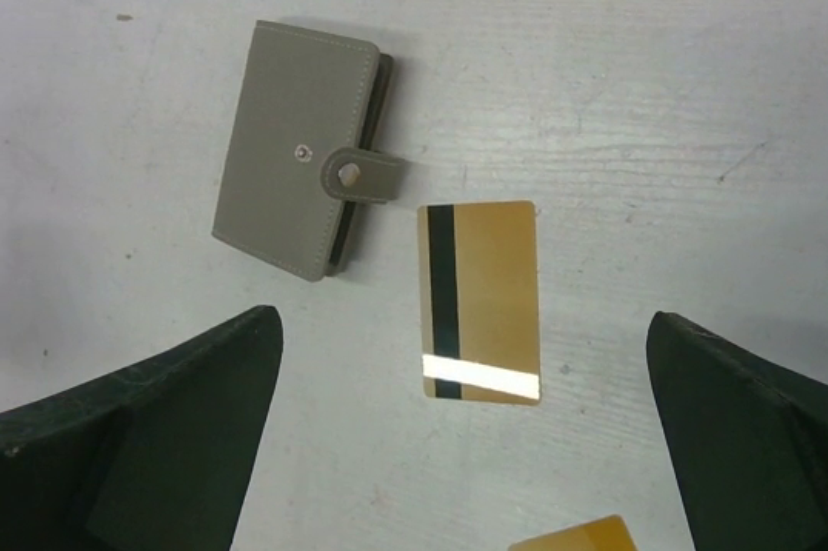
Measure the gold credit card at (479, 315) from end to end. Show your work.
Actual span ≈ 8.5 cm
Edges: (476, 203), (483, 400)
Apparent span = √((483 − 476)² + (400 − 203)²) = 197 px
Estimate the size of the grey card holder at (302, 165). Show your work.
Actual span ≈ 10.2 cm
Edges: (291, 271), (341, 37)
Apparent span = √((341 − 291)² + (271 − 37)²) = 239 px
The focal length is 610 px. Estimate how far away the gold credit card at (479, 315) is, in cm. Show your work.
Distance = focal length × actual span ÷ apparent span = 610 × 8.5 ÷ 197 = 26.3 cm
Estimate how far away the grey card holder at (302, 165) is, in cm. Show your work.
Distance = focal length × actual span ÷ apparent span = 610 × 10.2 ÷ 239 = 26.0 cm
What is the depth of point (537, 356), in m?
0.251
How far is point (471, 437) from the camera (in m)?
0.264
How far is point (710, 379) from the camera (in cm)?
11.1
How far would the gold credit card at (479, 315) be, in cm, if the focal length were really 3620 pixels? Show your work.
Distance = focal length × actual span ÷ apparent span = 3620 × 8.5 ÷ 197 = 156.2 cm
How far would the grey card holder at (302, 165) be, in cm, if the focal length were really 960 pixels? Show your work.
Distance = focal length × actual span ÷ apparent span = 960 × 10.2 ÷ 239 = 41.0 cm
